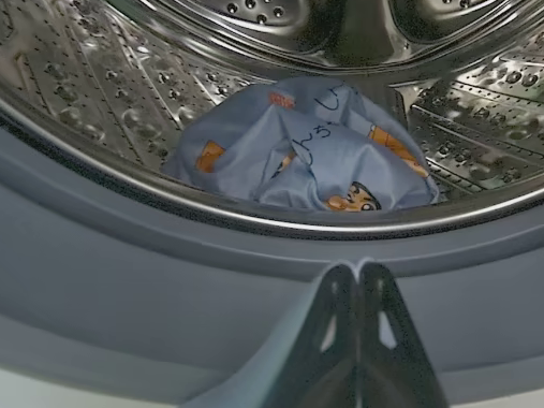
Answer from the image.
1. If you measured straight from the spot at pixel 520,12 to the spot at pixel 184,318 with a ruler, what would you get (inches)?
Approx. 14 inches
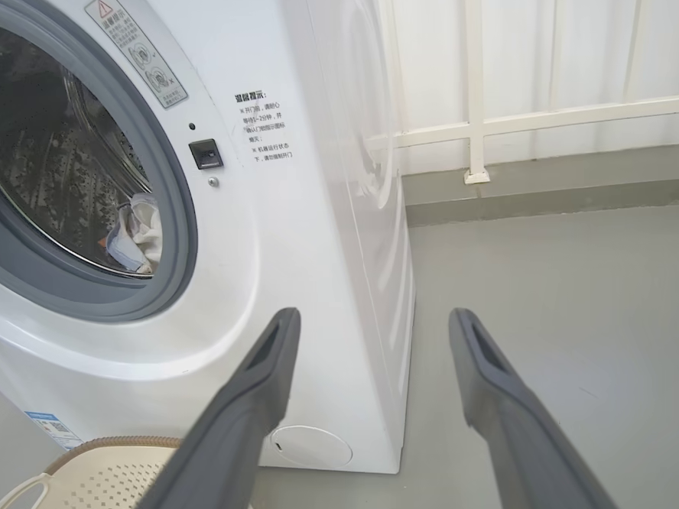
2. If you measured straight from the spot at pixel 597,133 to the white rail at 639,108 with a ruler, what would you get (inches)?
Approx. 5 inches
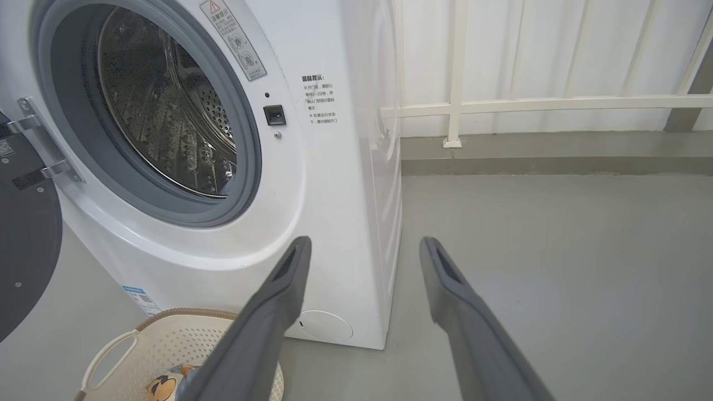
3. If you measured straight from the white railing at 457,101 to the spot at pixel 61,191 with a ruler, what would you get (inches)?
Approx. 41 inches
